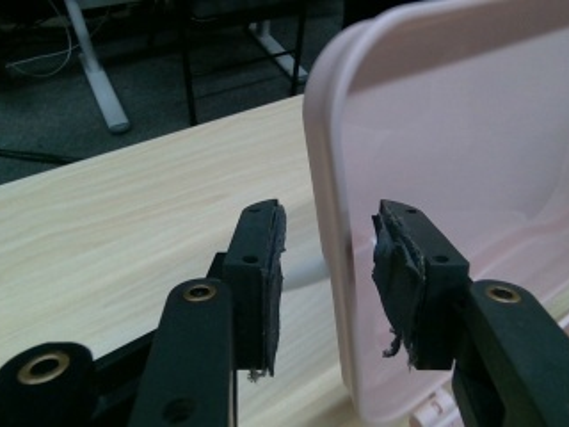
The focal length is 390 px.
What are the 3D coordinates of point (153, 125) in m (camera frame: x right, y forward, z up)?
(-0.476, 1.427, 0.322)

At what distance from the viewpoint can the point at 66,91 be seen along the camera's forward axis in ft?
4.935

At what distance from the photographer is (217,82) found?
1616 mm

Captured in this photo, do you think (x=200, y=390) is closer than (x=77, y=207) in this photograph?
Yes

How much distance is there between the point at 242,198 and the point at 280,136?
10.9 centimetres

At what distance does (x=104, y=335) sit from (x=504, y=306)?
1.022 ft

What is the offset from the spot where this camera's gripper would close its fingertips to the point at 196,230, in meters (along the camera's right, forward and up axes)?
(-0.097, 0.262, -0.009)

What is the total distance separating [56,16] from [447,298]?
2.148 meters

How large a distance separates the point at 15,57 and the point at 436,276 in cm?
202.6

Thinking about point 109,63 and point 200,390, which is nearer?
point 200,390

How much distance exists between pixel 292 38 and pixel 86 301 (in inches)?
71.67

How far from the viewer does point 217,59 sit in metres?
1.727

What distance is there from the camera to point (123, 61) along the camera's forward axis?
5.437ft

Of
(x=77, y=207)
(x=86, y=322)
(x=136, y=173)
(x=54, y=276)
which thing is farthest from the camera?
(x=136, y=173)

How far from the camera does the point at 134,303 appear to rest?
12.79 inches

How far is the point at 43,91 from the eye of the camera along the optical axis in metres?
1.495

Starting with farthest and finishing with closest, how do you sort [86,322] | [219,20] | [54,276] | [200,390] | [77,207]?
[219,20]
[77,207]
[54,276]
[86,322]
[200,390]

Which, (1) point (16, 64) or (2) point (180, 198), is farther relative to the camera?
(1) point (16, 64)

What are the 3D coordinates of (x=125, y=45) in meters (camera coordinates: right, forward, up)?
(-0.705, 1.730, 0.747)

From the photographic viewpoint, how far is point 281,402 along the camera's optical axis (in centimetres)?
28.5

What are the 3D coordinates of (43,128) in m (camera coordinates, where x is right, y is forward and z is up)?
(-0.845, 1.376, 0.297)

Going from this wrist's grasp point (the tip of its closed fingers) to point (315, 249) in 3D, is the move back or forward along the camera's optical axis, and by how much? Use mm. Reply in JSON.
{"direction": "forward", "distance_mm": 258}

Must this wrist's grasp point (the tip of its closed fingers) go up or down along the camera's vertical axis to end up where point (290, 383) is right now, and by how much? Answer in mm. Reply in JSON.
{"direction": "down", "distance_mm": 122}

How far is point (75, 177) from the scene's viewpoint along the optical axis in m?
0.407

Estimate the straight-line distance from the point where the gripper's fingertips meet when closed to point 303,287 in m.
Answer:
0.238

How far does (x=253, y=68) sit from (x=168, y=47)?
15.93 inches

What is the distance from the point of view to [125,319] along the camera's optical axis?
1.036 feet
